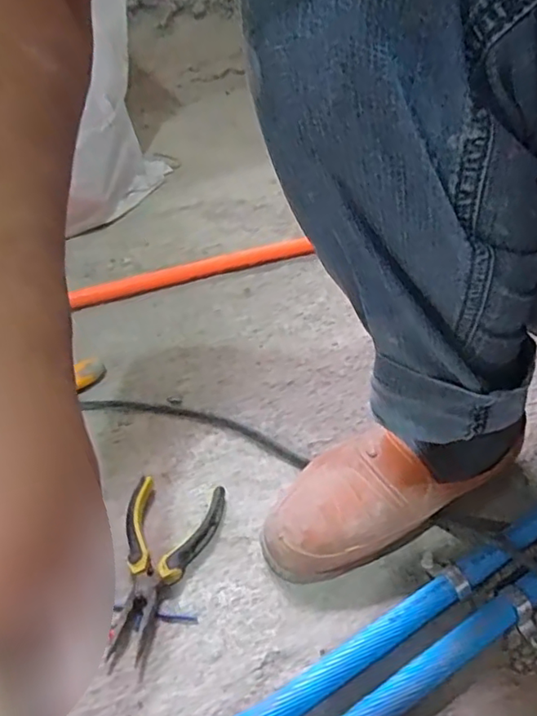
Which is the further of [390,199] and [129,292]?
[129,292]

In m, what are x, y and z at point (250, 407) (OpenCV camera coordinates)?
(-0.019, 0.052, 0.595)

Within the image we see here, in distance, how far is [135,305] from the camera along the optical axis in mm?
722

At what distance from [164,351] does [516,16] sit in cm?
52.4

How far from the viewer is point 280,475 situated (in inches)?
20.98

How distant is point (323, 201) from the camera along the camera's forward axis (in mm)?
262

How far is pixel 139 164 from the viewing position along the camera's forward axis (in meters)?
0.961

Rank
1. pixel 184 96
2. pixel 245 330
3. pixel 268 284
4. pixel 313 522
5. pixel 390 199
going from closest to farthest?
pixel 390 199, pixel 313 522, pixel 245 330, pixel 268 284, pixel 184 96

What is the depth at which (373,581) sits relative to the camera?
45.9 cm

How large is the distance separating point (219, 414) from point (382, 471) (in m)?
0.194

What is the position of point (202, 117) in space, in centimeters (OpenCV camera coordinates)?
(-13.3, -48.6, 114.7)

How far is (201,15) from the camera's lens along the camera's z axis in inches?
49.92

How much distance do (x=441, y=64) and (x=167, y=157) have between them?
88.9 centimetres

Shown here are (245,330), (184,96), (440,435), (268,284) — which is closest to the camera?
(440,435)

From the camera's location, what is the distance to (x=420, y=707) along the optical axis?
1.273 ft

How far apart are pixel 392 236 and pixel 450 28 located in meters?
0.089

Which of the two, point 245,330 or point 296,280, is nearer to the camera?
point 245,330

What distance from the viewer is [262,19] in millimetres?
220

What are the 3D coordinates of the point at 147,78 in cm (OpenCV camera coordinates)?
(-26.7, -61.7, 125.1)

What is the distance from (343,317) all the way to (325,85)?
490mm

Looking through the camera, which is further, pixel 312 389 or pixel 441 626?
pixel 312 389

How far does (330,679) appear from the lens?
0.391 meters

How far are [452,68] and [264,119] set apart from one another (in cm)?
8.1
